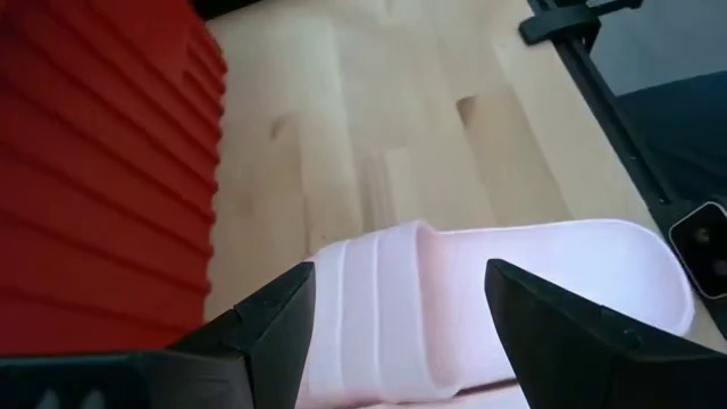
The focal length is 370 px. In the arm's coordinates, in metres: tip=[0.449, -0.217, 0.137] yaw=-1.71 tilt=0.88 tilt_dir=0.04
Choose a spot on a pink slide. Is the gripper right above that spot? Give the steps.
Pink slide: pixel (407, 348)
Going straight down, the gripper lands at: (425, 334)
Gap right in the image ≈ -0.010 m
Gap up in the image ≈ -0.007 m
Image right, in the arm's axes = (cos(yaw), sin(yaw)) = (cos(-1.71), sin(-1.71)) = (-0.139, -0.990)
Image up, in the arm's axes = (-sin(yaw), cos(yaw)) = (0.990, -0.139)
Move = gap right * image right + gap up * image up = -0.010 * (-0.139, -0.990) + (-0.007) * (0.990, -0.139) = (-0.006, 0.011) m
Target = tip + move = (0.449, -0.217) + (-0.006, 0.011) = (0.443, -0.206) m
Distance to move = sqrt((-0.006)^2 + 0.011^2) = 0.013 m
Lined up (within 0.02 m)? 0.013 < 0.02, so yes
